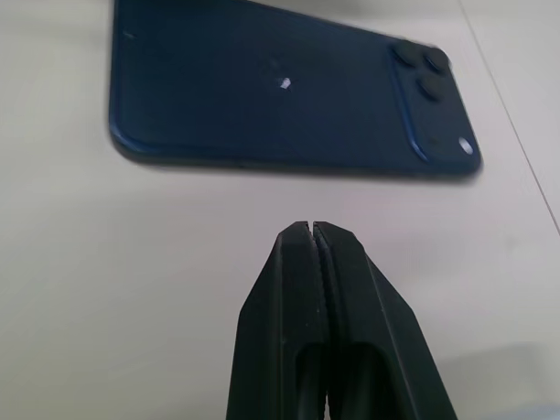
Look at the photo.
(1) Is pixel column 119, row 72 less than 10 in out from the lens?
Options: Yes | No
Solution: Yes
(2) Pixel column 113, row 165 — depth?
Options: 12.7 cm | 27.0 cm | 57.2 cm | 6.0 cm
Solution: 12.7 cm
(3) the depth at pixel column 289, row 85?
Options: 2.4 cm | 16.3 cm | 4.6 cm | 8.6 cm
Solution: 16.3 cm
